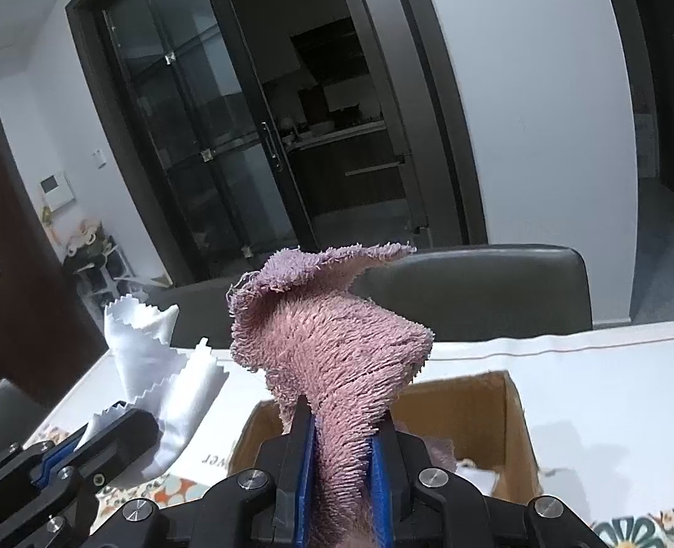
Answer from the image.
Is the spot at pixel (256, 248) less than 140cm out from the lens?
No.
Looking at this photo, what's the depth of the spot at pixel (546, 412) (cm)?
38.4cm from the camera.
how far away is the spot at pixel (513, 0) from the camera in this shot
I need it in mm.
I'd say 841mm.
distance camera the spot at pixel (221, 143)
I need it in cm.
It's roughly 154.9cm from the lens.
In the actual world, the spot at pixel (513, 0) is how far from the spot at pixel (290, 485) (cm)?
Looks like 129.0cm.
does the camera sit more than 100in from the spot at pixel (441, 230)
No.
